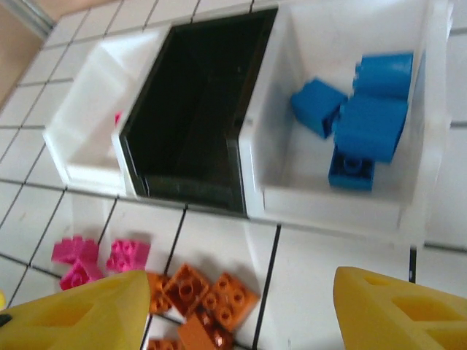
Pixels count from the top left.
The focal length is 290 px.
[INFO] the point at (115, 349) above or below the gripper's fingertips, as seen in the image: Below
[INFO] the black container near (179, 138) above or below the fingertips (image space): Above
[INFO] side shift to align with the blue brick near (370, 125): Right by 9.0 cm
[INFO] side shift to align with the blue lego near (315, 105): Right by 6.7 cm
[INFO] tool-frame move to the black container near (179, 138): Left by 6.2 cm / down by 2.9 cm / forward by 23.3 cm
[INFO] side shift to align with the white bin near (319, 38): Right by 7.7 cm
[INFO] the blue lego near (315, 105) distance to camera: 24.5 cm
